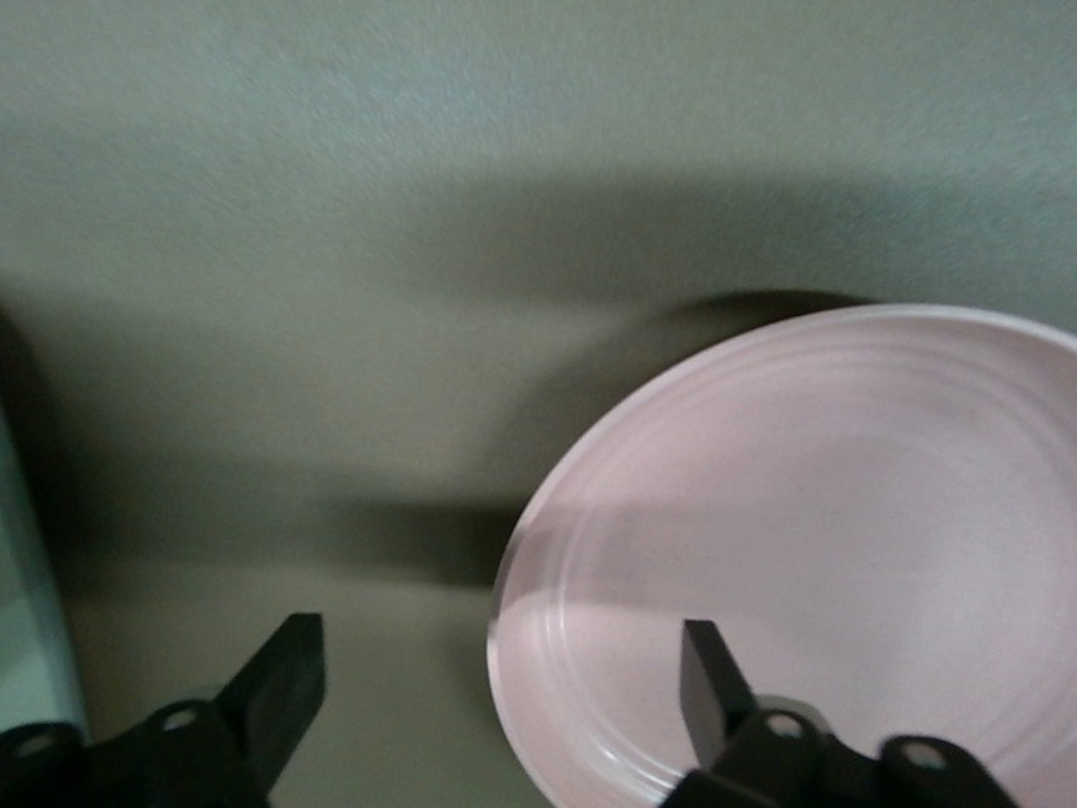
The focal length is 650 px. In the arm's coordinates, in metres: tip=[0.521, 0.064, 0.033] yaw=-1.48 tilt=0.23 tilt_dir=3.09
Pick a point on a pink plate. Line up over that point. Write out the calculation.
Pink plate: pixel (842, 539)
Going straight down, the gripper lands at: (508, 615)
Gap right in the image ~ 0.098 m
Gap up in the image ~ 0.013 m
Image right, in the arm's axes = (cos(yaw), sin(yaw)) = (cos(-1.48), sin(-1.48)) = (0.091, -0.996)
Image up, in the arm's axes = (-sin(yaw), cos(yaw)) = (0.996, 0.091)
Move = gap right * image right + gap up * image up = 0.098 * (0.091, -0.996) + 0.013 * (0.996, 0.091) = (0.022, -0.096) m
Goal = tip + move = (0.521, 0.064) + (0.022, -0.096) = (0.543, -0.032) m
Distance to move = sqrt(0.022**2 + (-0.096)**2) = 0.098 m
Lined up before moving (within 0.02 m)? 0.098 >= 0.02, so no
